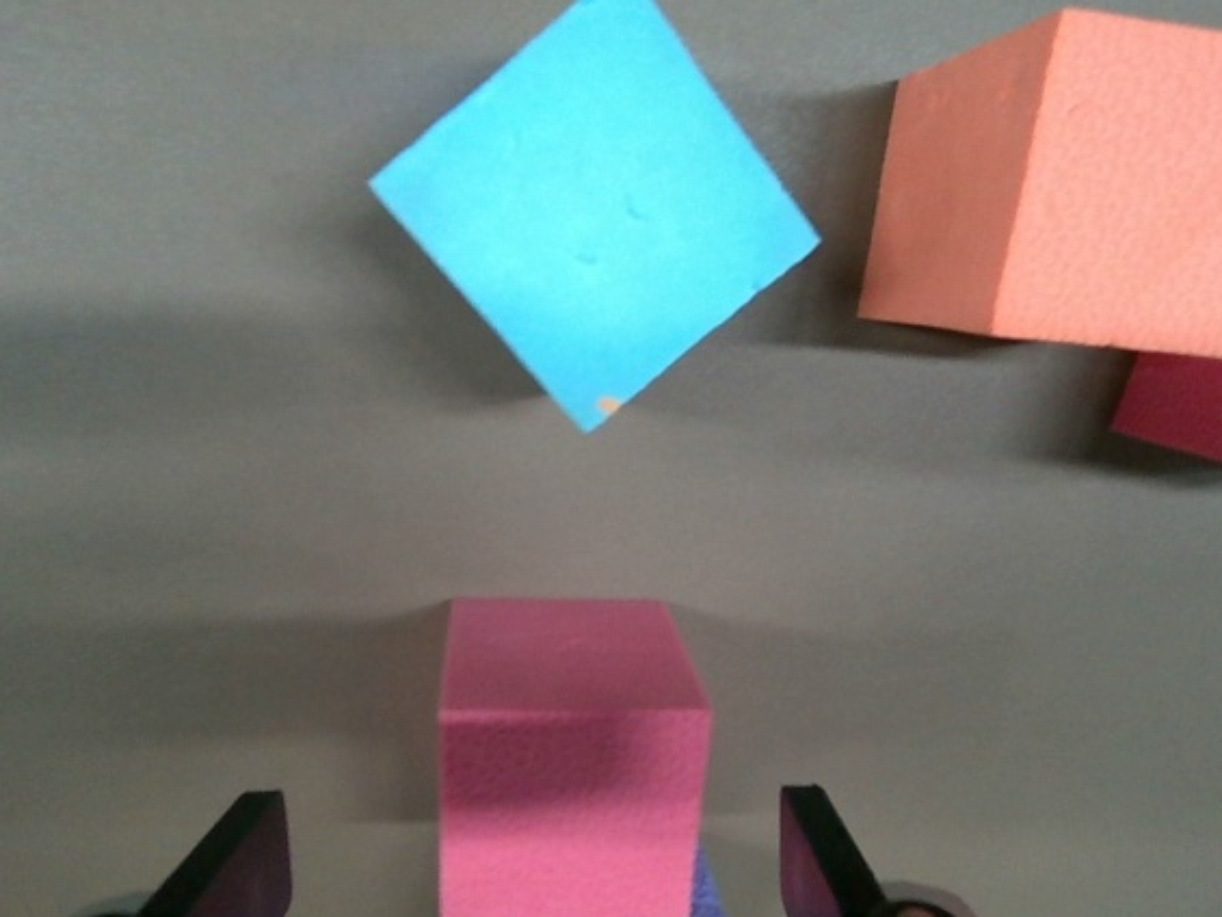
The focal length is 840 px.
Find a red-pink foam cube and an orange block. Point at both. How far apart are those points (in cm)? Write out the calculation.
Red-pink foam cube: at (574, 716), depth ≈ 17.7 cm
Orange block: at (1078, 191), depth ≈ 15.8 cm
Gap in the image plane ≈ 14.2 cm
Depth gap = 17.7 − 15.8 = 1.9 cm
Straight-line distance = √(gap in the image plane² + depth gap²) = √(14.2² + 1.9²) = 14.3 cm
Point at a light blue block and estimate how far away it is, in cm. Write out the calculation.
Pixel: (593, 197)
Opposite edges: (495, 74), (714, 325)
Span in pixels = √((714 − 495)² + (325 − 74)²) = 333 px
Actual span ≈ 5.9 cm
Depth = focal length × actual span / span in pixels = 840 × 5.9 / 333 = 14.9 cm
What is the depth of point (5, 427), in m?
0.204
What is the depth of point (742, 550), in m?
0.237
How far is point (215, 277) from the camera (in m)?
0.201
